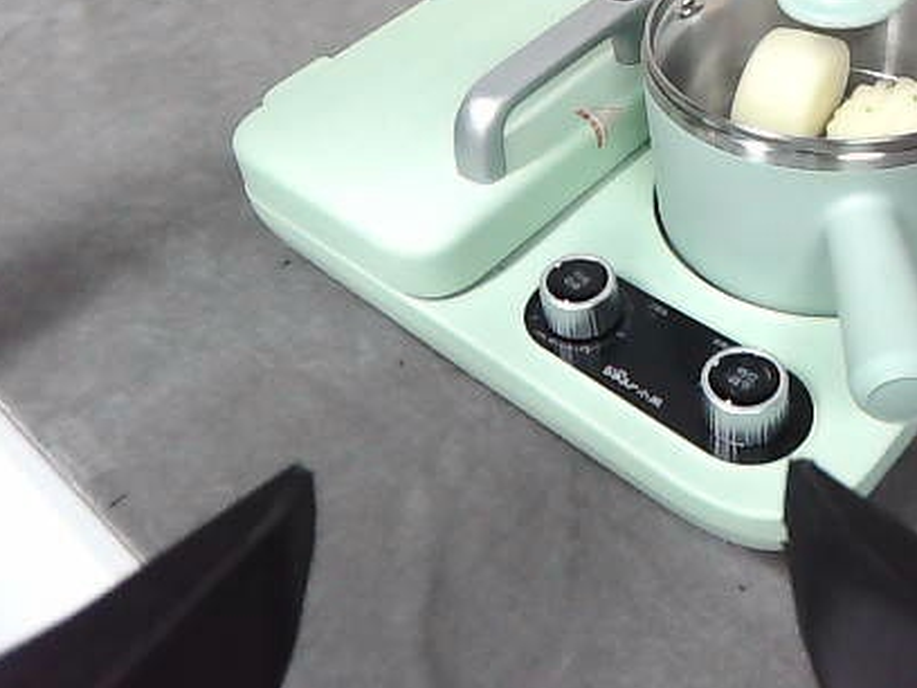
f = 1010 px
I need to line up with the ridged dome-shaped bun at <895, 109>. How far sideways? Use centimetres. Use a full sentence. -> The left/right displacement of the ridged dome-shaped bun at <895, 109> relative to the tool tip is 14.1 cm to the right.
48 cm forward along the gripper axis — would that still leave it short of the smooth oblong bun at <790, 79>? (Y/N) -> N
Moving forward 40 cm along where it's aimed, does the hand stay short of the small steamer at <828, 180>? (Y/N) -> N
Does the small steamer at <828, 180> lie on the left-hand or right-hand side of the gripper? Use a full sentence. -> With respect to the fingers, the small steamer at <828, 180> is located on the right.
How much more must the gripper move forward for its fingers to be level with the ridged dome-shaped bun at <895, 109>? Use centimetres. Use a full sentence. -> The forward offset of the ridged dome-shaped bun at <895, 109> from the gripper's fingertips along the gripper's axis is 29.7 cm.
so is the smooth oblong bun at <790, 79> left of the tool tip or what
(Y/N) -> N
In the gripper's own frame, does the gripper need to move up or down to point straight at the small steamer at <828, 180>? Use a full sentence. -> To aim directly at the small steamer at <828, 180>, the end effector must shift, in its own frame, down.
